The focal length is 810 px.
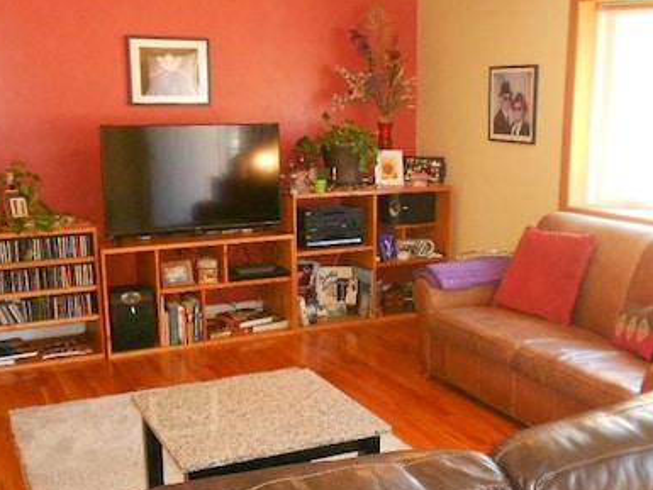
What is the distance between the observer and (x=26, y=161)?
5.10 metres

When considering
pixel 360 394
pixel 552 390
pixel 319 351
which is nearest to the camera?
pixel 552 390

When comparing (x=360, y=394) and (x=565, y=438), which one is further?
(x=360, y=394)

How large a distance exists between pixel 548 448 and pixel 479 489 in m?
0.15

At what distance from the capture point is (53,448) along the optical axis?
3640mm

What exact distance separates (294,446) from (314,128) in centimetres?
364

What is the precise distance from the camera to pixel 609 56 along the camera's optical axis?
468 cm

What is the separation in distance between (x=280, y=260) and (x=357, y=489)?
14.8 feet

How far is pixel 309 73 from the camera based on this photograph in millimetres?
5776

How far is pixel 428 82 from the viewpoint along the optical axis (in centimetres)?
604

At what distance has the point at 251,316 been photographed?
5.57 meters

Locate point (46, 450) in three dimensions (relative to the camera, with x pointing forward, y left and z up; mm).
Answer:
(3621, 1244, -915)

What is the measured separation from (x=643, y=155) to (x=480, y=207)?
122cm

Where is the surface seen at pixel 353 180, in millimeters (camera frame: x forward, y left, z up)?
(5550, -188, 437)

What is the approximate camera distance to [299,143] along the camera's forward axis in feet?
18.4

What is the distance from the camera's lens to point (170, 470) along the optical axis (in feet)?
11.2

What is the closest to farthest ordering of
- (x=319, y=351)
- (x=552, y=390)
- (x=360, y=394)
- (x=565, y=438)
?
(x=565, y=438) → (x=552, y=390) → (x=360, y=394) → (x=319, y=351)

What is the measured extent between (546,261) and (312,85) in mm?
2376

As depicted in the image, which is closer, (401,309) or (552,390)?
(552,390)

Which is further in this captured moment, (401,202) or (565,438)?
(401,202)

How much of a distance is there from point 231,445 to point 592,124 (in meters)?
3.20

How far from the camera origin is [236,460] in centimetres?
242

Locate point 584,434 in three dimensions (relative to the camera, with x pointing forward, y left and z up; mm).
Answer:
(1221, -397, -292)
